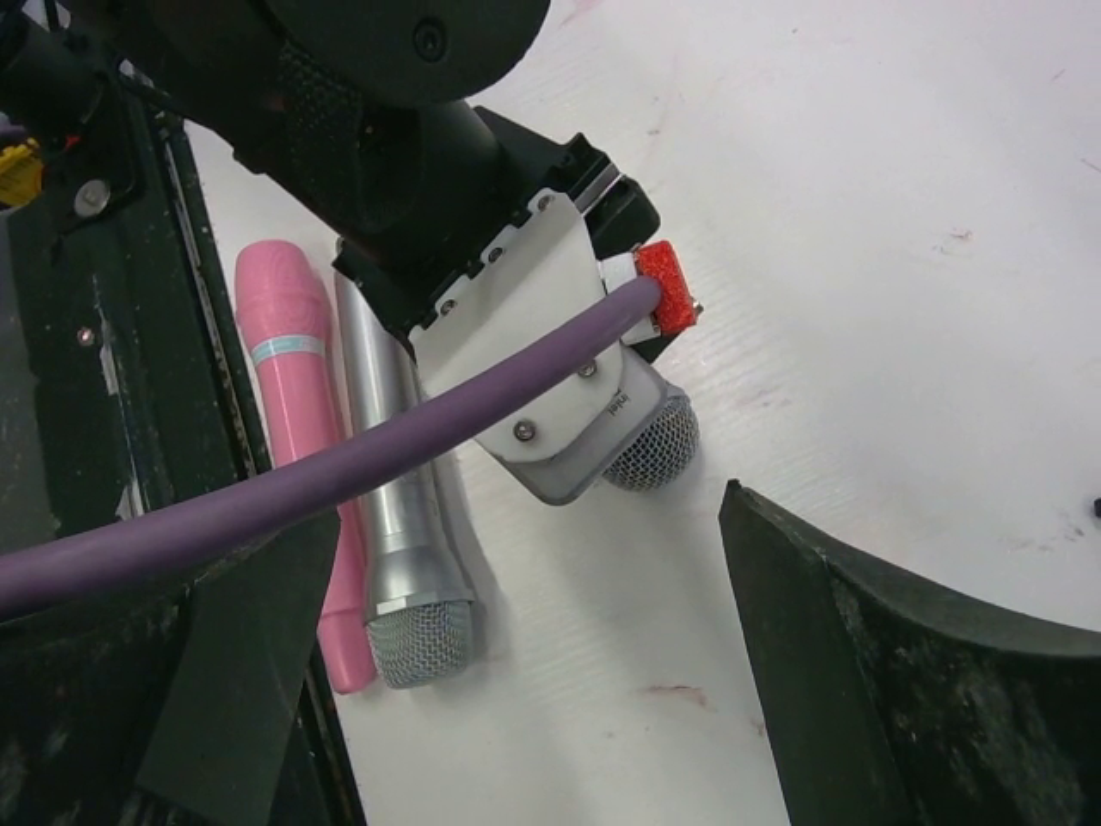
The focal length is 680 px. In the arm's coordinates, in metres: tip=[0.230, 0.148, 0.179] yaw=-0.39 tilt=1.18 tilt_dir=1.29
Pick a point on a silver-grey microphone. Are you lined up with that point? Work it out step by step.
Silver-grey microphone: pixel (393, 518)
Spot straight below the gripper: (527, 505)
Offset right in the image ≈ -0.104 m
Offset up in the image ≈ 0.021 m
Image right, in the arm's axes = (cos(yaw), sin(yaw)) = (cos(-0.39), sin(-0.39)) = (0.925, -0.380)
Image up, in the arm's axes = (-sin(yaw), cos(yaw)) = (0.380, 0.925)
Move = offset right * image right + offset up * image up = -0.104 * (0.925, -0.380) + 0.021 * (0.380, 0.925) = (-0.088, 0.059) m
Target = tip + move = (0.230, 0.148) + (-0.088, 0.059) = (0.142, 0.207) m
Length of the move = sqrt((-0.088)^2 + 0.059^2) = 0.106 m
Lined up (within 0.02 m)? 0.106 >= 0.02, so no
